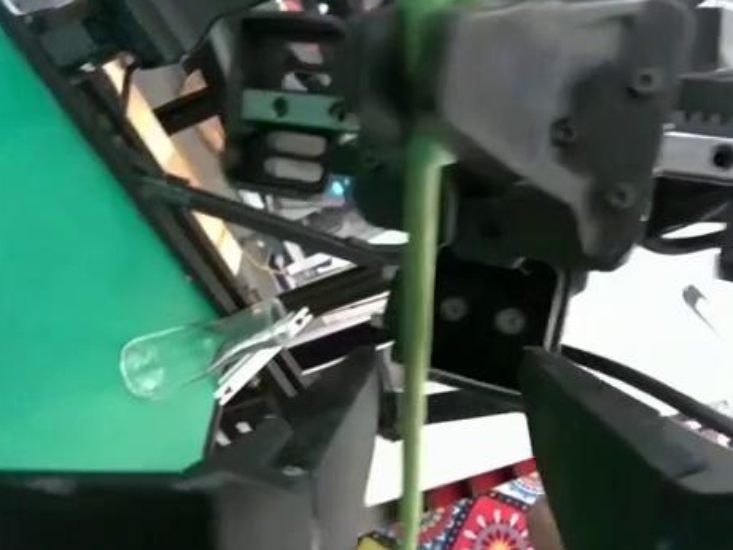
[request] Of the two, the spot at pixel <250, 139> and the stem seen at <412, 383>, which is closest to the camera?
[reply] stem seen at <412, 383>
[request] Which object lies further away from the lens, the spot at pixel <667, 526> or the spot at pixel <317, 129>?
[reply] spot at pixel <317, 129>
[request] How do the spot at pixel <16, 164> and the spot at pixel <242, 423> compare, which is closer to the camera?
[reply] spot at pixel <16, 164>
